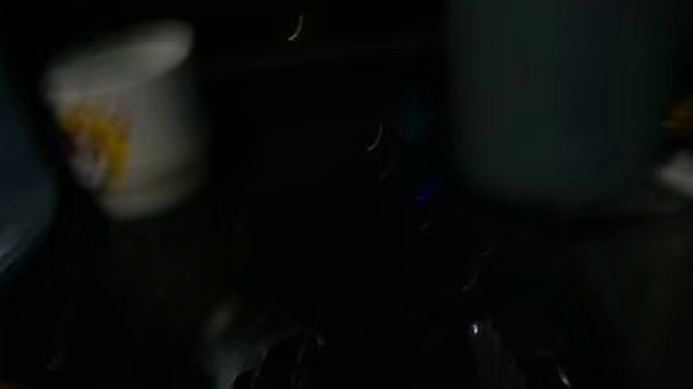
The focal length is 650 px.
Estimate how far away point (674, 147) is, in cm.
38.3
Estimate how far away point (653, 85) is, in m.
0.31
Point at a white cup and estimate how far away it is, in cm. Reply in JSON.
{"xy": [121, 94], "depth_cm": 34.1}
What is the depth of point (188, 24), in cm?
42.9
